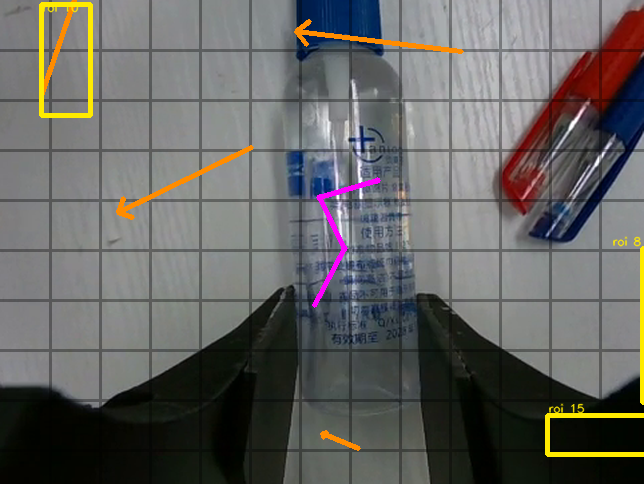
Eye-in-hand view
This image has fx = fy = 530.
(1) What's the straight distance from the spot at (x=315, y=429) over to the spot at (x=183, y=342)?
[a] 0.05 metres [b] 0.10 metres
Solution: a
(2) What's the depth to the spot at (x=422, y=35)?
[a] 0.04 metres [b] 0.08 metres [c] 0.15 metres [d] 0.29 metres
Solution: c
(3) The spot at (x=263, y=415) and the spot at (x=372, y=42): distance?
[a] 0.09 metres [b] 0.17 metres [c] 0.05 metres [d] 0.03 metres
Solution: a
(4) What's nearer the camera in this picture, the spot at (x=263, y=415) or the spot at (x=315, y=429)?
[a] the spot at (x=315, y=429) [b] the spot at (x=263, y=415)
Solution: b
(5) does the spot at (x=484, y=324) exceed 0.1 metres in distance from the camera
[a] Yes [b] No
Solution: a
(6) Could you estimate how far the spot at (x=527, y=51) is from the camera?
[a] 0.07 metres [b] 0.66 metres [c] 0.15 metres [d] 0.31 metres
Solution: c
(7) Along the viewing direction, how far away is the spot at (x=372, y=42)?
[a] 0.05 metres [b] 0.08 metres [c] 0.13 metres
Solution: c
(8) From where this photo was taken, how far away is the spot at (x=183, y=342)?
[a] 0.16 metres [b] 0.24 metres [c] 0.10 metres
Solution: a
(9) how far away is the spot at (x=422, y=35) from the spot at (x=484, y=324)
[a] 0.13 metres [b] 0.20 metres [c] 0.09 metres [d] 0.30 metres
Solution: c
